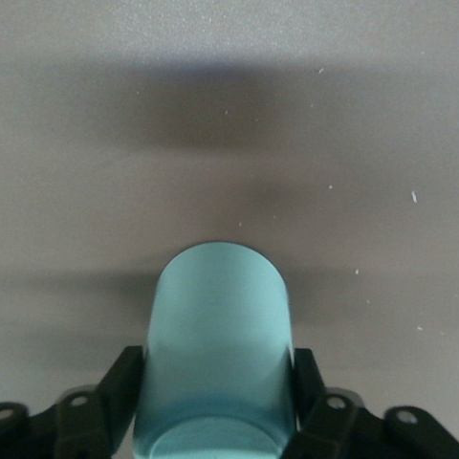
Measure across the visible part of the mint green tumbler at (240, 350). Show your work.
Real span ≈ 5.5 cm
Endpoints: (147, 350), (291, 350)
Span in pixels = 291 - 147 = 144 px
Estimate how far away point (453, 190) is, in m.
0.171
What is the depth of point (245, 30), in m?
0.140
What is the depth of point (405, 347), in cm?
21.1
